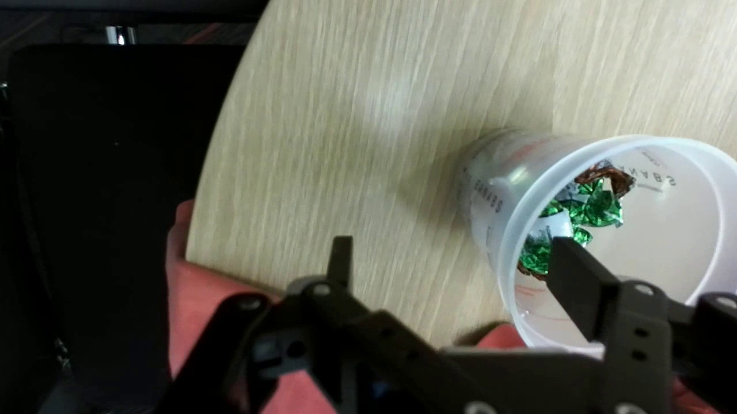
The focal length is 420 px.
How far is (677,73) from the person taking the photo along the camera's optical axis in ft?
0.809

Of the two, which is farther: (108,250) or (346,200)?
(108,250)

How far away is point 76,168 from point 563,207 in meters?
0.502

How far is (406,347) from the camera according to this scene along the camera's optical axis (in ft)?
0.291

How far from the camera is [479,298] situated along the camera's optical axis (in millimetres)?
280

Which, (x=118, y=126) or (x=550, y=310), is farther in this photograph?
(x=118, y=126)

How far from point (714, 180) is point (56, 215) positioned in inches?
23.36

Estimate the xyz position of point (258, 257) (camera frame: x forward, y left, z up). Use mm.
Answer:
(251, 68, -29)

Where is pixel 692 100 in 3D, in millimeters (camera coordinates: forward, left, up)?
(254, -192, 65)

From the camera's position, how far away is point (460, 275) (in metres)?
0.273

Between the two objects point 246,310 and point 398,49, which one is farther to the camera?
point 398,49

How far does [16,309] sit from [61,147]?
196 mm

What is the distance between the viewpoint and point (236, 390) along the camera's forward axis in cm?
8.3

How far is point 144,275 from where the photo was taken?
515 millimetres

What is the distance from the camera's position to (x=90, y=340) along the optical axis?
1.782ft

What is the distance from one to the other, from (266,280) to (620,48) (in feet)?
0.802

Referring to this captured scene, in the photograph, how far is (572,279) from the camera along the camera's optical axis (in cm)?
14.3
